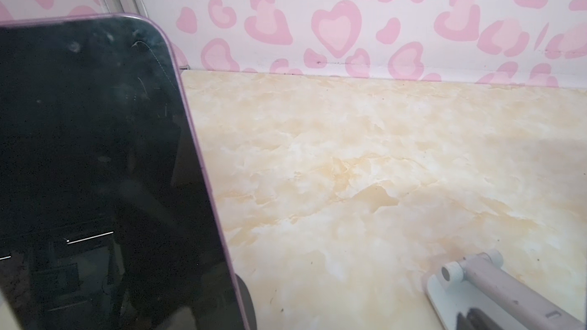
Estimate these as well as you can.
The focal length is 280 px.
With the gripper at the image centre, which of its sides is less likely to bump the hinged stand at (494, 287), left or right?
left
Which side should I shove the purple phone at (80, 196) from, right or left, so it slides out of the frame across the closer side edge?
right
